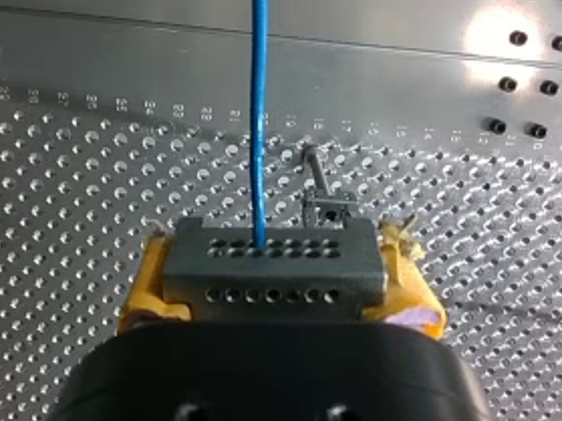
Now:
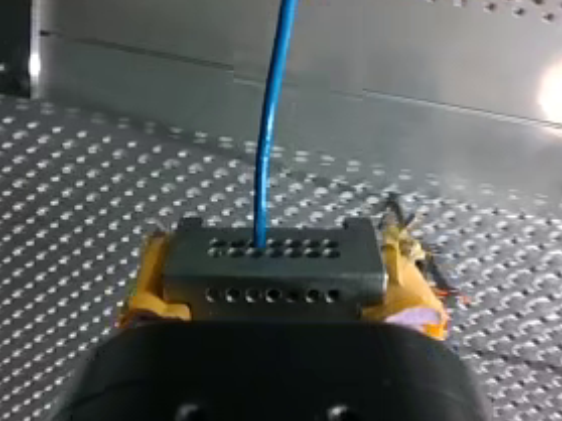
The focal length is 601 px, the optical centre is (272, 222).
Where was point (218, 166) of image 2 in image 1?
[117, 131]
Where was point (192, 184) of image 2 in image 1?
[90, 154]
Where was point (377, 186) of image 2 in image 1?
[290, 138]
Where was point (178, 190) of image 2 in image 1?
[76, 162]
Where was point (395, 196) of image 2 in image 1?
[310, 147]
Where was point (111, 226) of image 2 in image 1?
[5, 210]
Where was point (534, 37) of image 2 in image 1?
out of view
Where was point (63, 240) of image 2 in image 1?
out of view
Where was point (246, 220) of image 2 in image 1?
[156, 188]
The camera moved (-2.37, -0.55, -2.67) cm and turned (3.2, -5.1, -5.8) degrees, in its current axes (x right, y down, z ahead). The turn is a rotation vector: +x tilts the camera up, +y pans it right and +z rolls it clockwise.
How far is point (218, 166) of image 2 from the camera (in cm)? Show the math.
Same point in image 1: (117, 131)
Lens distortion: small
Without the rotation = (117, 131) rotated by (-3.2, 5.1, 5.8) degrees = (182, 154)
Disparity in x = 182 - 218 = -36 px
Pixels from centre = 182 - 272 = -90 px
Depth = (focal length * move right - pixels from centre * move ahead) / disparity = (601 * (-2.37) - (-90) * (-2.67)) / (-36) = (-1424.37 - 240.3) / (-36) = -1664.67 / (-36) = 46.2 cm
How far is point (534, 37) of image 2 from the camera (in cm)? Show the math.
Same point in image 1: out of view, so can't triangulate
Estimated depth ~ 41.7 cm
